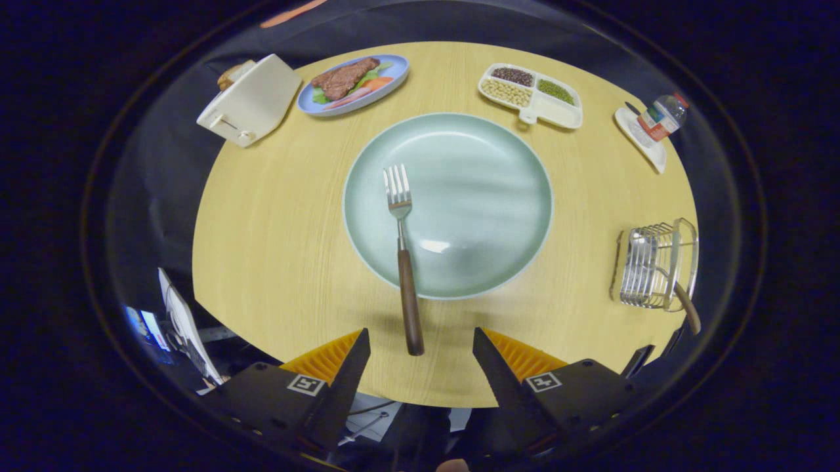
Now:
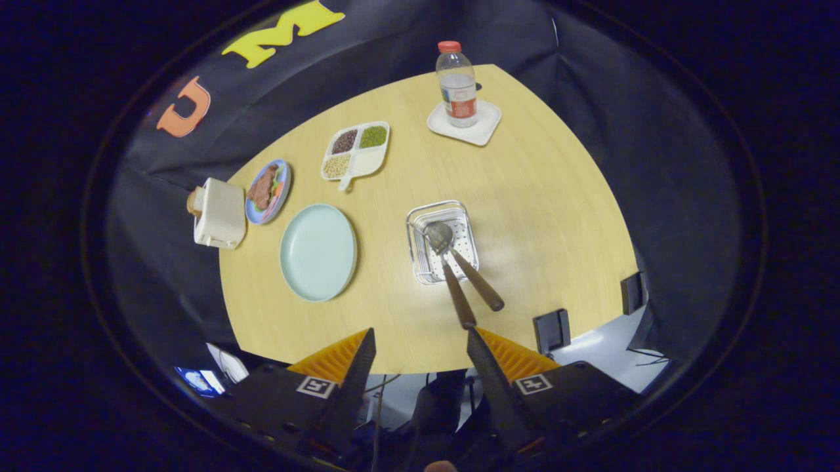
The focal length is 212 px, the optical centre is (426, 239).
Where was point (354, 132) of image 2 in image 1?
[527, 74]
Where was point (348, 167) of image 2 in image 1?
[530, 103]
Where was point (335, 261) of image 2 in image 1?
[481, 224]
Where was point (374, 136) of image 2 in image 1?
[558, 92]
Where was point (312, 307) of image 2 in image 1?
[378, 292]
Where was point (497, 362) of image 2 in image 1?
on the gripper
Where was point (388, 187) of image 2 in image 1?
[581, 155]
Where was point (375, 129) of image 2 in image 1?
[556, 86]
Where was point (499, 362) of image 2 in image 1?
on the gripper
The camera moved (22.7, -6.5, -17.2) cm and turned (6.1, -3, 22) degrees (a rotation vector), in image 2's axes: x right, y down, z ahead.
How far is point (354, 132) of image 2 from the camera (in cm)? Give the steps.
Same point in image 1: (527, 74)
Lens distortion: too large to triangulate
Depth by eye ≈ 41.9 cm
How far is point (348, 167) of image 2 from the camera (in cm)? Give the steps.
Same point in image 1: (530, 103)
Lens distortion: too large to triangulate
Depth by eye ≈ 39.1 cm
